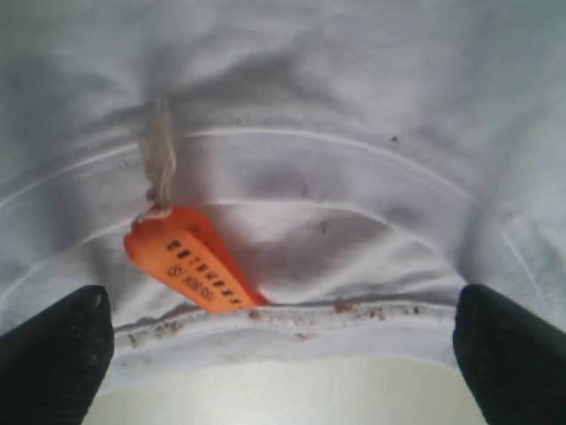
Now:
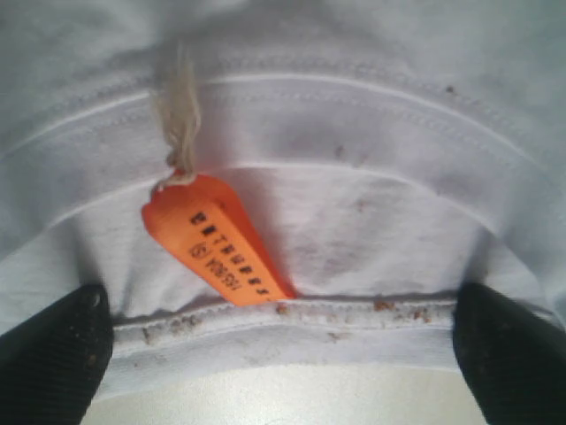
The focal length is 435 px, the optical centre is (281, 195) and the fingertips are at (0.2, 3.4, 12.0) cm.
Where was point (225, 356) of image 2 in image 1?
[206, 355]
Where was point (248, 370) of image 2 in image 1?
[227, 367]
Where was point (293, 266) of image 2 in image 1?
[263, 281]
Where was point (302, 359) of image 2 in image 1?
[275, 357]
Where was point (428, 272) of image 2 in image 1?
[380, 280]
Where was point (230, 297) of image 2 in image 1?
[206, 307]
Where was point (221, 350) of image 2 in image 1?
[201, 350]
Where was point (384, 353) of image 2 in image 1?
[345, 348]
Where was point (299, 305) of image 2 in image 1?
[269, 311]
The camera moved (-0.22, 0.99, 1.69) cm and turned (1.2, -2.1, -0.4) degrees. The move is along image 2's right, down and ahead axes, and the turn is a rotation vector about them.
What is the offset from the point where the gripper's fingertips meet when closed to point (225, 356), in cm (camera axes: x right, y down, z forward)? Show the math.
In image 1: (206, 355)
Lens distortion: small
Without the rotation = (206, 355) rotated by (-1.2, 2.1, 0.4) degrees = (221, 364)
Disparity in y = 364 - 356 = 8 px, too small to triangulate
Depth by eye ≈ 12.4 cm
Right of the camera = (x - centre x) × depth / focal length = (225 - 281) × 12.4 / 435 = -1.6 cm
Down from the camera = (y - centre y) × depth / focal length = (356 - 195) × 12.4 / 435 = 4.6 cm
Offset = (right, down, depth) - fingertips = (-1.6, 4.6, 12.4) - (0.2, 3.4, 12.0) = (-1.8, 1.2, 0.4) cm
Would the fingertips close on that exact spot? maybe
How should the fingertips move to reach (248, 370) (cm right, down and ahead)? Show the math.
In image 1: (227, 367)
Lens distortion: small
Without the rotation = (227, 367) rotated by (-1.2, 2.1, 0.4) degrees = (241, 377)
Disparity in x = 241 - 248 = -7 px, too small to triangulate
Depth by eye ≈ 12.7 cm
Right of the camera = (x - centre x) × depth / focal length = (248 - 281) × 12.7 / 435 = -1.0 cm
Down from the camera = (y - centre y) × depth / focal length = (370 - 195) × 12.7 / 435 = 5.1 cm
Offset = (right, down, depth) - fingertips = (-1.0, 5.1, 12.7) - (0.2, 3.4, 12.0) = (-1.2, 1.7, 0.7) cm
Would the fingertips close on that exact spot? no
